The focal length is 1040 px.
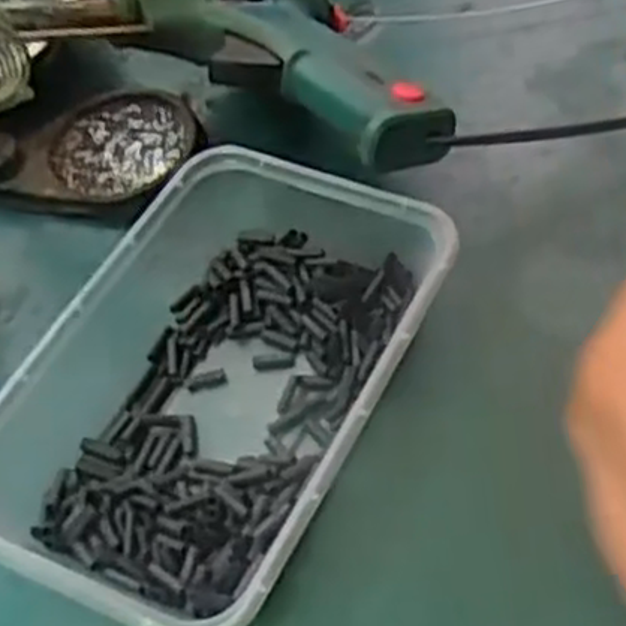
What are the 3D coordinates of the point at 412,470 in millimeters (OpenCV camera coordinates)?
(34, 52, 348)

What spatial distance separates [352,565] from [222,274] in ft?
0.404

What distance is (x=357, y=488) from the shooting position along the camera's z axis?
34.5cm

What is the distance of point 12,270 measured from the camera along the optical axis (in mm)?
437

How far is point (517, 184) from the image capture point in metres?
0.410

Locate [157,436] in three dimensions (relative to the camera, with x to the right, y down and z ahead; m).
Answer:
(-0.052, 0.042, 0.371)

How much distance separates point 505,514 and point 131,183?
212 mm

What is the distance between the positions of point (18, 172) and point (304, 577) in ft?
0.716

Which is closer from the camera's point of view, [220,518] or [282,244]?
[220,518]

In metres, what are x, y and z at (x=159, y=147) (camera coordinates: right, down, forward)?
(-0.064, -0.071, 0.450)

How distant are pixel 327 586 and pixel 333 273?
11.4 cm

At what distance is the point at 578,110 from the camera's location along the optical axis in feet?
1.405

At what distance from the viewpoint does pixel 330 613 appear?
331mm

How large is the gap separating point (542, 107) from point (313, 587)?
0.221 m

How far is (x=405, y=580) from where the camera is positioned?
0.331m

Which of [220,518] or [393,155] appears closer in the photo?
[220,518]

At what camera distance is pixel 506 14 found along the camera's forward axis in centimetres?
45.9

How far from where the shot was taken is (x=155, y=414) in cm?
37.9

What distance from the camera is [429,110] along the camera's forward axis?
1.252 feet

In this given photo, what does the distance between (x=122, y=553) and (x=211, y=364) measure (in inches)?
2.99
